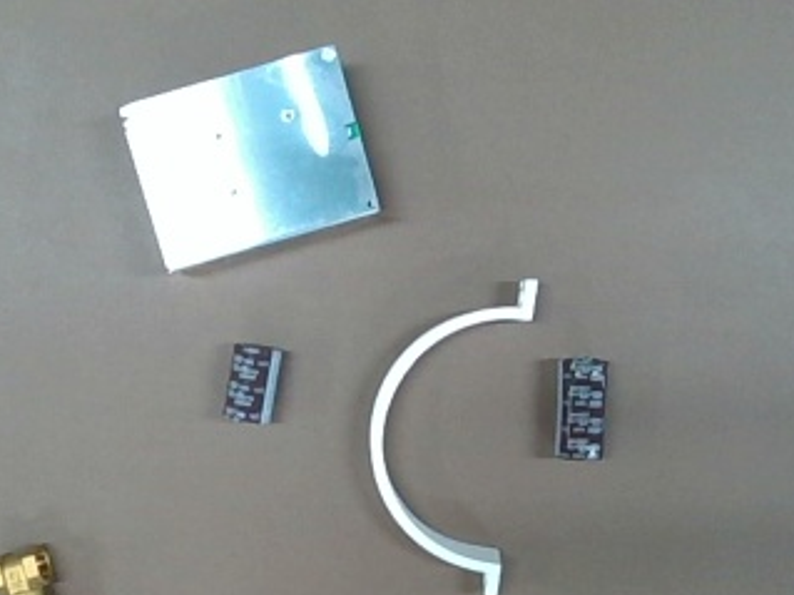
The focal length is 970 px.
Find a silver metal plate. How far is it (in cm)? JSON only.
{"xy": [247, 158], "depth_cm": 56.0}
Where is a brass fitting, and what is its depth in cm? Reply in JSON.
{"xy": [21, 576], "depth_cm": 60.6}
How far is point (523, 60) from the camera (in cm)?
59.0
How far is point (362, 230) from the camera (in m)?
0.60
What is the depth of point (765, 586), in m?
0.63
